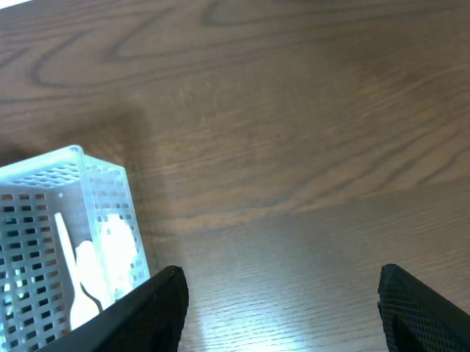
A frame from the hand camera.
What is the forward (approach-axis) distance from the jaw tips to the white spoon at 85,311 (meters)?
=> About 0.197 meters.
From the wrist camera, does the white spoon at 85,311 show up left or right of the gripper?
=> Left.
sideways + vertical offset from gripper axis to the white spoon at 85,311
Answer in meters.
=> Left by 0.227 meters, then down by 0.230 meters.
